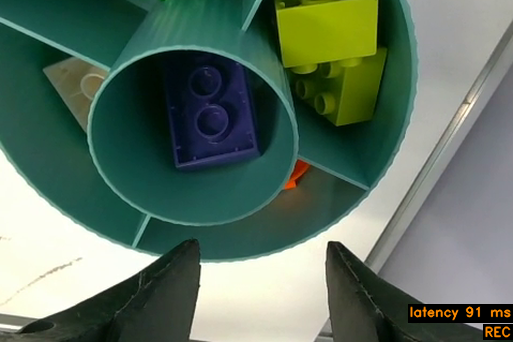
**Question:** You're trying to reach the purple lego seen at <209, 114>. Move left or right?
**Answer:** I'd say left.

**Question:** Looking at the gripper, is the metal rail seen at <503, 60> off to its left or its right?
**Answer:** Pretty sure it's right.

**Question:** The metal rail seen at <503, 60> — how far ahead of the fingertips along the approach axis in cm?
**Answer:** The metal rail seen at <503, 60> is 14.4 centimetres ahead.

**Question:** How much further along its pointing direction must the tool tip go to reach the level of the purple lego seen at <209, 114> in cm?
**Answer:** Something like 4.7 centimetres.

